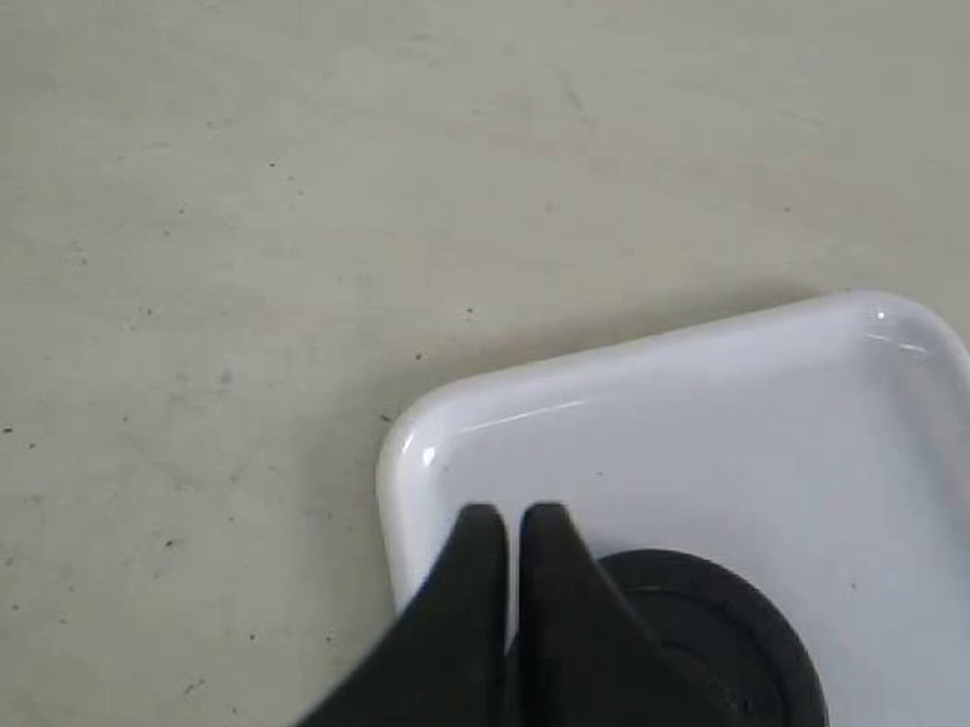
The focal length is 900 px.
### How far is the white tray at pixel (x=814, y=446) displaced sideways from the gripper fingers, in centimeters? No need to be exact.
Best guess: 9 centimeters to the right.

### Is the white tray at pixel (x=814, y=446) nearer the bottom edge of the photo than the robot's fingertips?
No.

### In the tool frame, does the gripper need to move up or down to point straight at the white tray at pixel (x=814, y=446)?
It's down.

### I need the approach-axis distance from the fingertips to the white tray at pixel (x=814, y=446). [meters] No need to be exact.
0.16 meters or so.

